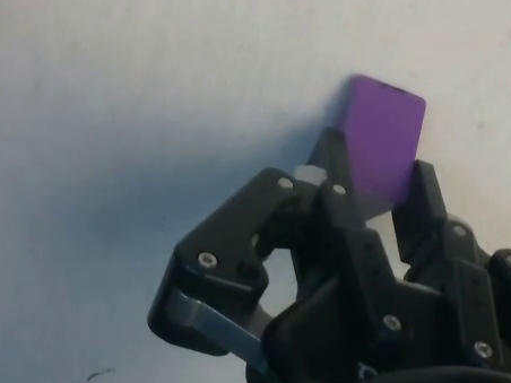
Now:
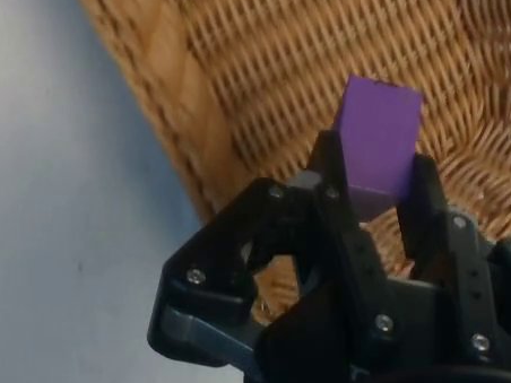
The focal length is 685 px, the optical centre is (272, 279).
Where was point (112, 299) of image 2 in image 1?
out of view
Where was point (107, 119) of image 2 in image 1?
out of view
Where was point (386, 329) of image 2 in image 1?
moved
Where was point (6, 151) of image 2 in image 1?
out of view
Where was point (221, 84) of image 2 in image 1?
out of view
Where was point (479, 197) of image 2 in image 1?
out of view
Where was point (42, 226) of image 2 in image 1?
out of view
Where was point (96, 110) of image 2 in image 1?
out of view
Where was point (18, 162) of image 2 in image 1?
out of view
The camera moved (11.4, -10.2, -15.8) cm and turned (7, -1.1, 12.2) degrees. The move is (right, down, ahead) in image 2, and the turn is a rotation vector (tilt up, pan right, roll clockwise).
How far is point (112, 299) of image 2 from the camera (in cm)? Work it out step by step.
In image 1: out of view, so can't triangulate
Estimated depth ~ 39.4 cm
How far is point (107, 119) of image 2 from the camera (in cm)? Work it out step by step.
In image 1: out of view, so can't triangulate
Estimated depth ~ 34.6 cm
